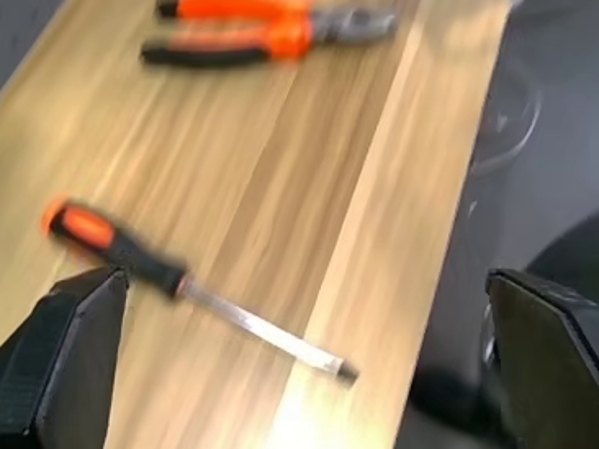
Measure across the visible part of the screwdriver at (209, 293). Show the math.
Actual size ~ 17.6 cm
Opposite edges: (48, 209), (354, 369)
Apparent size = sqrt((354 - 48)**2 + (369 - 209)**2) = 345 px
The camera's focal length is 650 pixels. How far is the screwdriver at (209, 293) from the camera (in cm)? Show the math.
Distance = focal length * actual size / apparent size = 650 * 17.6 / 345 = 33.2 cm
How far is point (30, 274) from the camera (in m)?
0.34
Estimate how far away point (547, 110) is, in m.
1.08
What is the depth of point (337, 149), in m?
0.36
